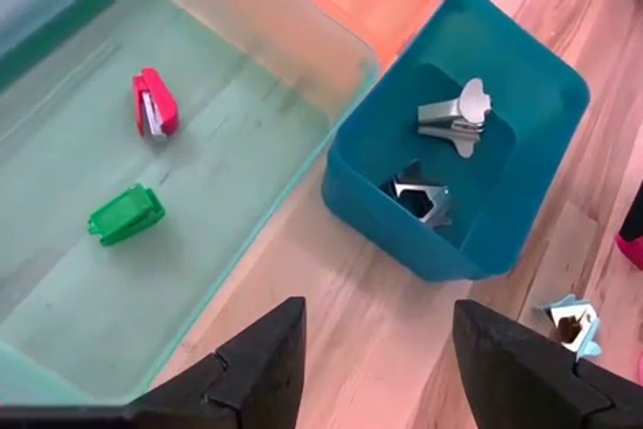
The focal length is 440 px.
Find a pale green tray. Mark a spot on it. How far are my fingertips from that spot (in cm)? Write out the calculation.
Where the fingertips would meet: at (384, 327), depth ≈ 11.0 cm
Pale green tray: at (53, 314), depth ≈ 23.6 cm
Forward = object depth - fingertip depth = 23.6 - 11.0 = 12.6 cm
Right of the fingertips ≈ -16.6 cm
Down from the fingertips ≈ 1.6 cm
Total distance = √(forward² + right² + down²) = √(12.6² + (-16.6)² + 1.6²) = 20.9 cm
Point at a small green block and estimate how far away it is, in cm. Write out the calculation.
Position in the image: (131, 212)
Edge pixels: (97, 235), (156, 196)
Apparent size = √((156 - 97)² + (235 - 196)²) = 71 px
Actual size ≈ 3.8 cm
Distance from the camera = focal length · actual size / apparent size = 440 · 3.8 / 71 = 23.5 cm
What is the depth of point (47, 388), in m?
0.224
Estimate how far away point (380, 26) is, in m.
0.365
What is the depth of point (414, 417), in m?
0.280
